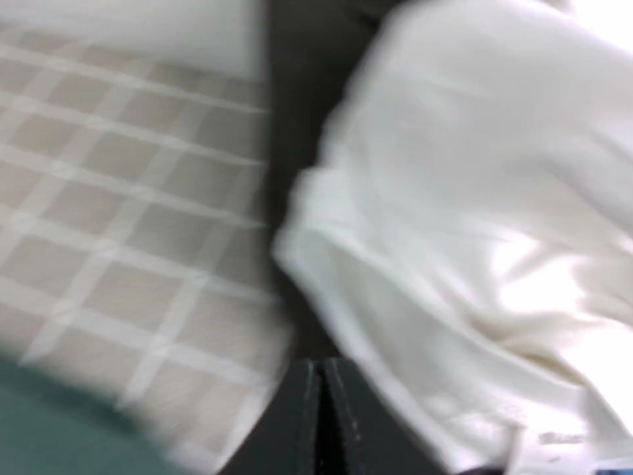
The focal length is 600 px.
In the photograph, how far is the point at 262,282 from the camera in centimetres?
29.0

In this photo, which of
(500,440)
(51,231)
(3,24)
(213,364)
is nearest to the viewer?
(500,440)

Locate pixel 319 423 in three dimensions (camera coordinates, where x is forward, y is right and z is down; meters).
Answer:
(0.093, 0.000, 0.029)

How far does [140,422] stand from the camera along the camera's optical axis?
0.251 metres

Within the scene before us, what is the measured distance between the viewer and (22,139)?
365mm

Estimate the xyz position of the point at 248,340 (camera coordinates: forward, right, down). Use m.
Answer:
(0.272, -0.031, 0.047)

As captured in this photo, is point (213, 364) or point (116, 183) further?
point (116, 183)

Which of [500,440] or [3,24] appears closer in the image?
[500,440]

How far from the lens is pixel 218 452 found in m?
0.241

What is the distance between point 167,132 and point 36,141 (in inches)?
3.14

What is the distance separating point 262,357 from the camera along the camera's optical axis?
26.6 cm

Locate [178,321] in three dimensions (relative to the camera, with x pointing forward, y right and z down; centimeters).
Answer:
(28.0, -6.5, 4.0)

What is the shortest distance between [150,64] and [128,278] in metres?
0.181

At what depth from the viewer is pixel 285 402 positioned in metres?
0.095

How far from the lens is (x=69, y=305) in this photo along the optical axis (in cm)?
29.0

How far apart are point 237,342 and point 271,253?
53 millimetres

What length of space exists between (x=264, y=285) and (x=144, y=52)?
0.204 meters

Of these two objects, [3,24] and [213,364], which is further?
[3,24]

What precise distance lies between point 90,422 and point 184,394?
4.1cm

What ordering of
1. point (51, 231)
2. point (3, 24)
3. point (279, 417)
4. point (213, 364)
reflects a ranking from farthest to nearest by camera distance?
point (3, 24)
point (51, 231)
point (213, 364)
point (279, 417)

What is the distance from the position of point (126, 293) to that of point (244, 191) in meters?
0.084

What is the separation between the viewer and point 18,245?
315mm

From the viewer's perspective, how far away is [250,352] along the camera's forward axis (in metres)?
0.268
